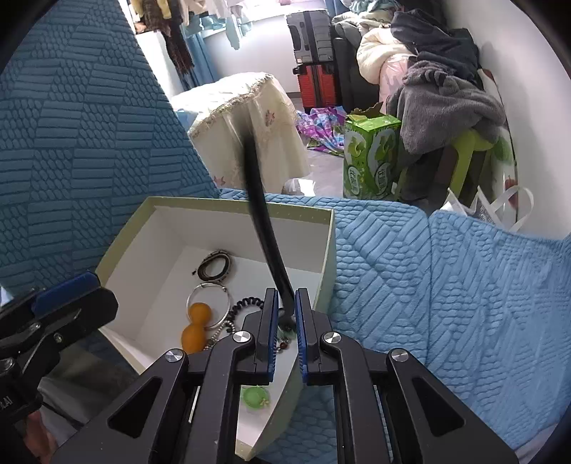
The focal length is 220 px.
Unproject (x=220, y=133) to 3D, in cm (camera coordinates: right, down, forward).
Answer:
(-13.5, -22.3, 42.0)

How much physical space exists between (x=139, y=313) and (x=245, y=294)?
162 millimetres

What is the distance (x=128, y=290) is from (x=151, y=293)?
42 mm

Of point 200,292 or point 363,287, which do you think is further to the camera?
point 200,292

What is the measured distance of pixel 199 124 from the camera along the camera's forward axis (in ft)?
1.173

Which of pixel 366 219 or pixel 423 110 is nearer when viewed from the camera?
pixel 366 219

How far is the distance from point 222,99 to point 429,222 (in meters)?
0.492

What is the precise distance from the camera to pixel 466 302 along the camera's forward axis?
7.12 inches

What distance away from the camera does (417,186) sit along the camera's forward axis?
718 millimetres

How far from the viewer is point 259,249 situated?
252 mm

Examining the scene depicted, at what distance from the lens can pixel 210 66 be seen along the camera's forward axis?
1.654 meters

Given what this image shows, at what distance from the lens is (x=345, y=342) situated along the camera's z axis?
2.97 inches

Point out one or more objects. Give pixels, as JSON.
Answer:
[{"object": "box", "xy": [330, 250]}]

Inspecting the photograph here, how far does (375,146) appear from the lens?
24.51 inches

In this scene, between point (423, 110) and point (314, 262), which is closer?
point (314, 262)

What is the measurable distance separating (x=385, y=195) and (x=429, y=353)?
2.581 ft

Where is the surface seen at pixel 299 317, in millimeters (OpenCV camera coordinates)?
(7, 36, 95)

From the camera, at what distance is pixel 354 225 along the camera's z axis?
0.283 m
